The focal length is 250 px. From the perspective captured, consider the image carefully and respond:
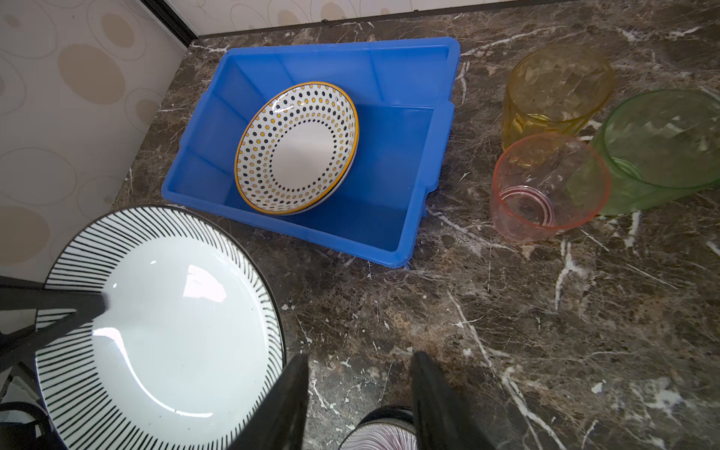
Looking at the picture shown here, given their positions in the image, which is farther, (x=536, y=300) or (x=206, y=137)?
(x=206, y=137)

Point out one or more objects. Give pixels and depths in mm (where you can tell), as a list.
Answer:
- pink tumbler (546, 186): 287 mm
- yellow tumbler (553, 89)
- green tumbler (658, 148): 198 mm

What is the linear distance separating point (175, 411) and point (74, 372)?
0.084 metres

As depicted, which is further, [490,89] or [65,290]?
[490,89]

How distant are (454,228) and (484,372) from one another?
0.151 m

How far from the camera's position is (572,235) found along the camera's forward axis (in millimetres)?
275

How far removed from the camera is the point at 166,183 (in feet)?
1.175

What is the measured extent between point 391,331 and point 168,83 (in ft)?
2.633

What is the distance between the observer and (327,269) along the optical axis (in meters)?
0.353

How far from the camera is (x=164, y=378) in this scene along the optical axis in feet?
0.703

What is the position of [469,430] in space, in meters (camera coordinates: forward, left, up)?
(0.061, -0.026, -0.047)

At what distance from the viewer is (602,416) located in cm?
22.9

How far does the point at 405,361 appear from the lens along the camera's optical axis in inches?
11.49

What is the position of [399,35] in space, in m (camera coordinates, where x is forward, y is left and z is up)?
(0.430, -0.068, 0.299)

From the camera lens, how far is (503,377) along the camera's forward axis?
25.9cm

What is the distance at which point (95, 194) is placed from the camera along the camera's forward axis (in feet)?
1.861

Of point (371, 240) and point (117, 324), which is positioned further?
point (371, 240)

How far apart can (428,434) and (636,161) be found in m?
0.259
